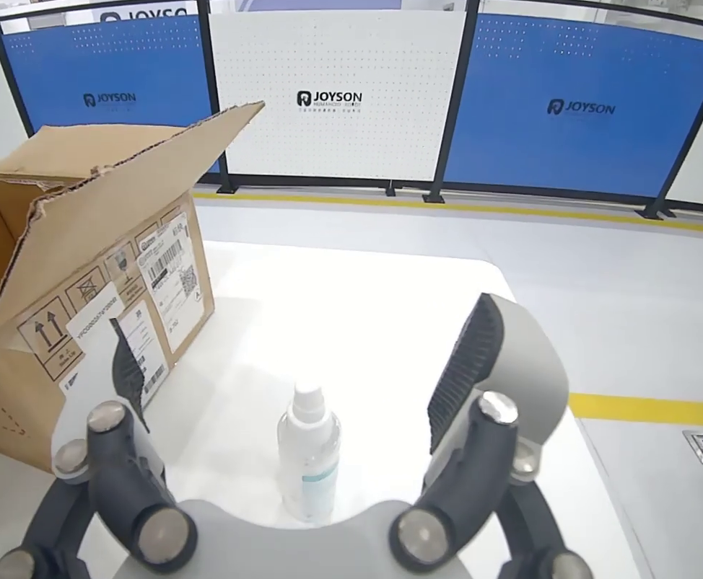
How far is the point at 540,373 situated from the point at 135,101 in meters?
2.866

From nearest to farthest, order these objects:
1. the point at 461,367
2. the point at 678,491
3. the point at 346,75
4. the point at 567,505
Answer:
the point at 461,367, the point at 567,505, the point at 678,491, the point at 346,75

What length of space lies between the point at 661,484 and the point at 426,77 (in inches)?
85.12

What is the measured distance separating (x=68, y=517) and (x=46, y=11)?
323.6 cm

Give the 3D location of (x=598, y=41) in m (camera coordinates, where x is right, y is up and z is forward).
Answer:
(1.424, 1.414, 1.974)

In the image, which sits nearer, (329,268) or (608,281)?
(329,268)

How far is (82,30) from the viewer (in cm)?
187.4

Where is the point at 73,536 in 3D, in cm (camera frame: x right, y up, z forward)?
(-6.0, -5.4, 6.8)

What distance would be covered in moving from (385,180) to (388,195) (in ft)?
0.521

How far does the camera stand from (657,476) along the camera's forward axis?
3.228ft

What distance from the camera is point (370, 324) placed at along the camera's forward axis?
1.383 ft

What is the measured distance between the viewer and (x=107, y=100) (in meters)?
2.138

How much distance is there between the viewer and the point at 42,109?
7.056ft

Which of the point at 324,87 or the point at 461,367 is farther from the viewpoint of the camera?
the point at 324,87

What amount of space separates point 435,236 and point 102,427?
2.010 m

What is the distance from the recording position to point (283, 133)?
231.1 centimetres

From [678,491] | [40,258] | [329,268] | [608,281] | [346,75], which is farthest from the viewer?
[346,75]

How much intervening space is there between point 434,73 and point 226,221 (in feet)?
5.055

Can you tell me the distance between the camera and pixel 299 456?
0.679 ft

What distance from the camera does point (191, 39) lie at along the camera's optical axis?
193.9 centimetres

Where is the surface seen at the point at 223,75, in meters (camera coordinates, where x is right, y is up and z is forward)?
(-0.809, 1.350, 2.075)

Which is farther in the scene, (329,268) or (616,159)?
(616,159)

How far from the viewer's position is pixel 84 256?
20.2cm
